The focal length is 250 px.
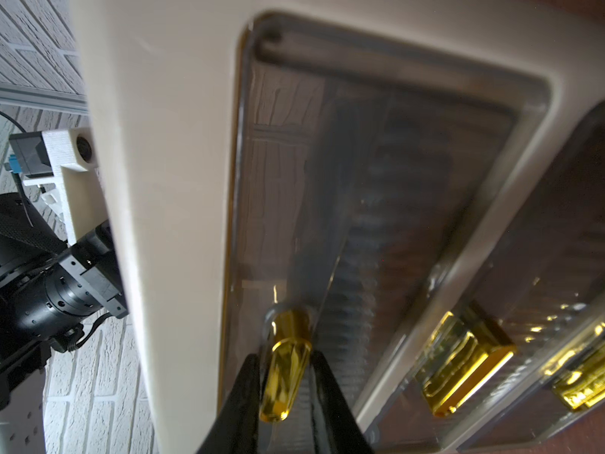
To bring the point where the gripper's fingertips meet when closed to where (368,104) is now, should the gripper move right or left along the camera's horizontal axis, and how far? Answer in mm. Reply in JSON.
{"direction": "right", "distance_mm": 19}

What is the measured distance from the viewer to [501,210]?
73mm

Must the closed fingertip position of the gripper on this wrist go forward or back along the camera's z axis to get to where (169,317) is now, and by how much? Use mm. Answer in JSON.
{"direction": "back", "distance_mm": 22}

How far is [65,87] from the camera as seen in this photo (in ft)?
1.867

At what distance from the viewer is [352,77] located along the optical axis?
51 millimetres

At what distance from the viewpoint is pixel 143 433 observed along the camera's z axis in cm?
57.3

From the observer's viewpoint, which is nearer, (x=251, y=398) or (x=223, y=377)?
(x=251, y=398)

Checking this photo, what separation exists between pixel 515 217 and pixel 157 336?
0.114 meters

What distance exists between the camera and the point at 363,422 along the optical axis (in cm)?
13.1

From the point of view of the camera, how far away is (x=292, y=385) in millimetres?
86

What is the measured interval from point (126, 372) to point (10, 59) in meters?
0.677

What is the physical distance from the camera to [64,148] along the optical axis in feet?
0.601

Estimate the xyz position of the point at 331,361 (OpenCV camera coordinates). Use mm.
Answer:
(11, 50, 104)

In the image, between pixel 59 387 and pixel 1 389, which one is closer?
pixel 1 389

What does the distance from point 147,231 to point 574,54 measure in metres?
0.098

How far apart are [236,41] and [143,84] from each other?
0.060 ft

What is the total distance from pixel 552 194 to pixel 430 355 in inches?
2.80

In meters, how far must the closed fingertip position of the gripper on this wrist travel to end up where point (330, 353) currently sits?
0.017

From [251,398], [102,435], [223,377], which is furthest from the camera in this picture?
[102,435]

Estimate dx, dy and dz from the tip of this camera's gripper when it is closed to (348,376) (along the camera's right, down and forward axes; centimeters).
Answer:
(2.4, 1.0, 1.5)

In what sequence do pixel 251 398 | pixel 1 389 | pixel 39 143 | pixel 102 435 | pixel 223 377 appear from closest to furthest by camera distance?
1. pixel 251 398
2. pixel 223 377
3. pixel 39 143
4. pixel 1 389
5. pixel 102 435

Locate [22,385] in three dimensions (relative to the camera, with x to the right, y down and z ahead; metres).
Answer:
(-0.259, 0.137, 0.223)

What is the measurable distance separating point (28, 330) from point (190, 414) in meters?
0.220

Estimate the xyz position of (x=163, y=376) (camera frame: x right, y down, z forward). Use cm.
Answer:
(-4.8, 4.8, 8.5)

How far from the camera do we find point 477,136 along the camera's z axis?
0.063 m

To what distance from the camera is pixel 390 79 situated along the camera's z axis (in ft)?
0.173
